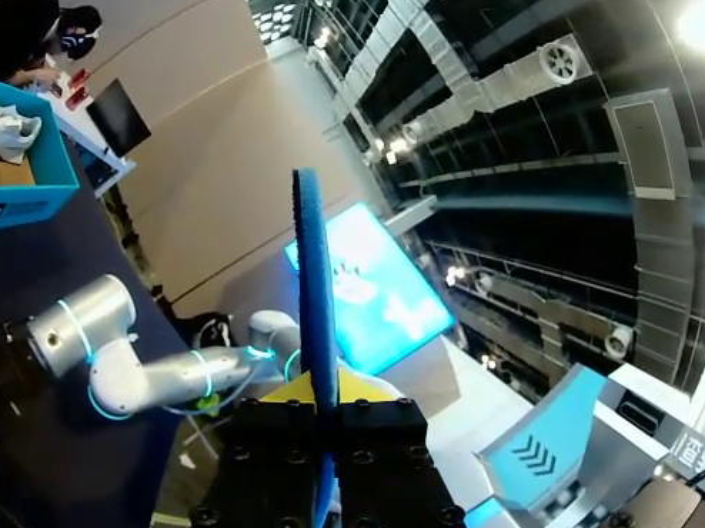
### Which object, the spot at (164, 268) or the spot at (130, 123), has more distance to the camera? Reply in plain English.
The spot at (164, 268), by depth.

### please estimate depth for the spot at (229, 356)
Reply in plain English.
0.57 m from the camera.

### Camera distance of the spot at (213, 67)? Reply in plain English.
I'd say 1.94 m.

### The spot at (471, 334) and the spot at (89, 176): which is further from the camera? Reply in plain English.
The spot at (471, 334) is deeper.

